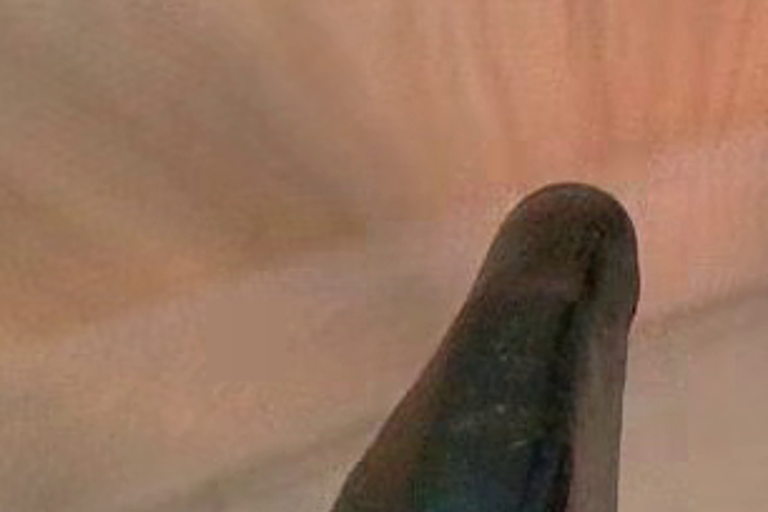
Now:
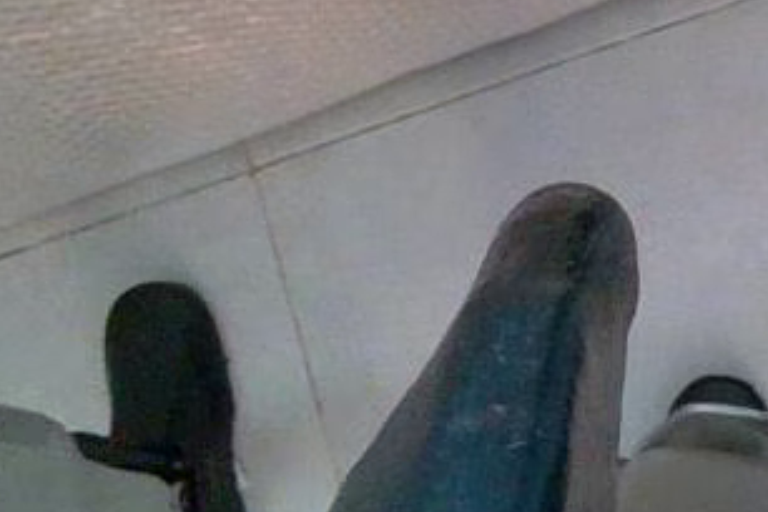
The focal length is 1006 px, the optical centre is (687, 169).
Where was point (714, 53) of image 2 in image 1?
[674, 391]
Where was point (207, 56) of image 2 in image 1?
[187, 412]
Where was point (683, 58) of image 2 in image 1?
[645, 396]
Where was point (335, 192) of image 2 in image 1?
out of view
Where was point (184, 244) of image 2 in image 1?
out of view
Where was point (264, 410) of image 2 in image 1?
out of view
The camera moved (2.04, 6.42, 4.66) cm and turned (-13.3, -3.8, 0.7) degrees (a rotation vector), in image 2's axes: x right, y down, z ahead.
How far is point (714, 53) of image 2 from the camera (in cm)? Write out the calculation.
Same point in image 1: (674, 391)
Lens distortion: small
With the camera's turn undone = (674, 391) rotated by (13.3, 3.8, -0.7) degrees = (742, 154)
Shift in y = 154 - 53 = 101 px
Pixels from centre = 154 - 169 = -15 px
Depth = (focal length × move down - pixels from centre × move ahead) / shift = (1006 × 6.42 - (-15) × 4.66) / 101 = (6458.52 - (-69.9)) / 101 = 6528.42 / 101 = 64.6 cm
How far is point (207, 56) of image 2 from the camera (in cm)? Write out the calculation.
Same point in image 1: (187, 412)
Lens distortion: small
With the camera's turn undone = (187, 412) rotated by (13.3, 3.8, -0.7) degrees = (282, 176)
Shift in y = 176 - 56 = 120 px
Pixels from centre = 176 - 169 = 7 px
Depth = (focal length × move down - pixels from centre × move ahead) / shift = (1006 × 6.42 - 7 × 4.66) / 120 = (6458.52 - 32.62) / 120 = 6425.9 / 120 = 53.5 cm
